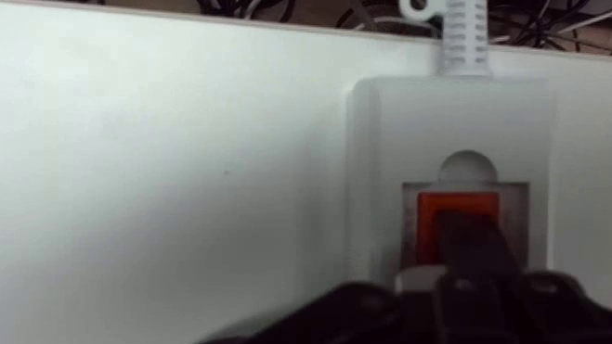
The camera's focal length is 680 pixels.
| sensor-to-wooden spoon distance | Not visible |
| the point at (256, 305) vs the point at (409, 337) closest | The point at (409, 337) |
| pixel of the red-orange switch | (456, 199) |
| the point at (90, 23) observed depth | 19.3 cm |
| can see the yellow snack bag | NO |
